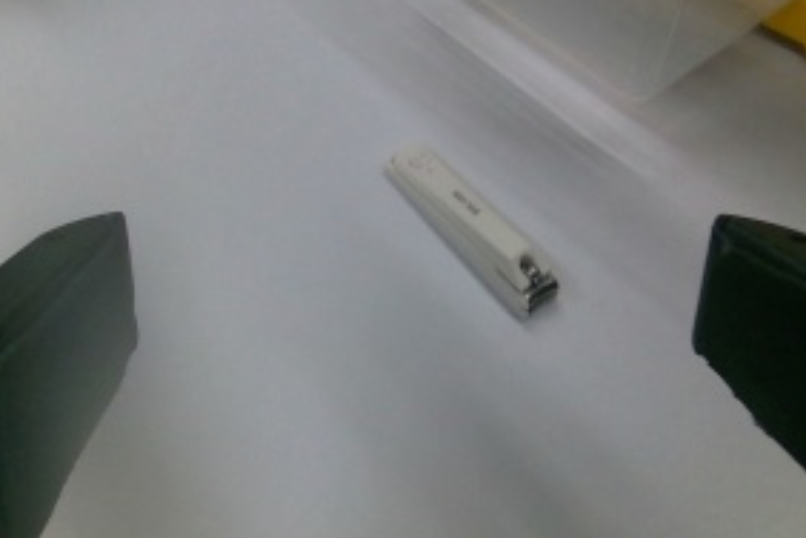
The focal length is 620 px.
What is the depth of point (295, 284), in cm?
19.0
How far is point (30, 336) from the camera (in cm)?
6.5
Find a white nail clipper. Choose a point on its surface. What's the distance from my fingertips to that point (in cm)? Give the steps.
Where the fingertips would meet: pixel (405, 233), depth ≈ 11.2 cm
White nail clipper: pixel (510, 261), depth ≈ 17.0 cm
Ahead = object depth − fingertip depth = 17.0 − 11.2 = 5.8 cm
Right of the fingertips ≈ 3.3 cm
Down from the fingertips ≈ 1.1 cm
Total distance = √(ahead² + right² + down²) = √(5.8² + 3.3² + 1.1²) = 6.8 cm
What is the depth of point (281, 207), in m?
0.208
